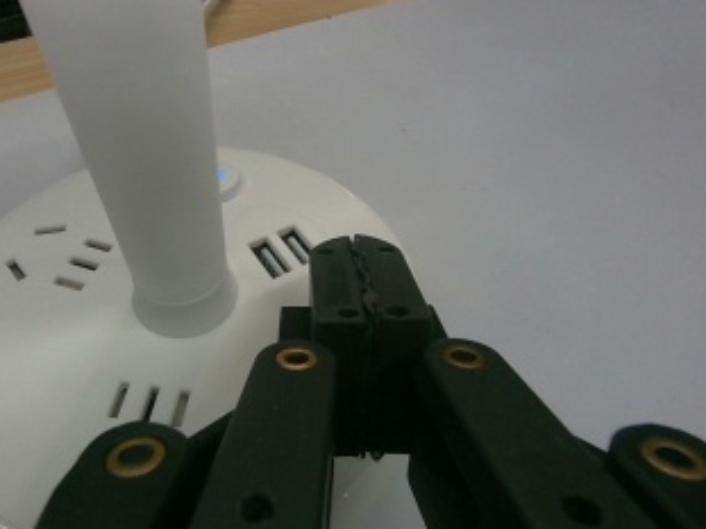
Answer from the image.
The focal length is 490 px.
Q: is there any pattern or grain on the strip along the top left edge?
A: yeah, it has a light brown wood-look grain.
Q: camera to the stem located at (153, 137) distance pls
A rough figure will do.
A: Looking through the camera, the stem located at (153, 137) is about 69 millimeters away.
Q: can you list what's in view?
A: there's a black gripper, a round white base with outlet slots and usb ports, a white column, a small button with a blue light, and a pale grey surface with a wood-look strip behind it.
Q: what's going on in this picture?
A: a closed black gripper is reaching over a round white power strip base with a white column, sitting on a pale grey surface.
